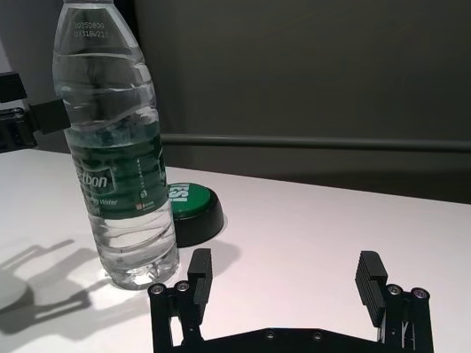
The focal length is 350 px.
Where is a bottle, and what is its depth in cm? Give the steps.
Pixel: (119, 151)
Opposite edges: (70, 152), (160, 132)
Size in the image = sqrt((160 - 70)**2 + (152 - 132)**2) = 92 px
Actual size ~ 6.0 cm
Depth = focal length * actual size / size in the image = 350 * 6.0 / 92 = 22.8 cm
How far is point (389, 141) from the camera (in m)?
0.708
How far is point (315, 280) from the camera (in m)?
0.301
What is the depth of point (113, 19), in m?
0.208
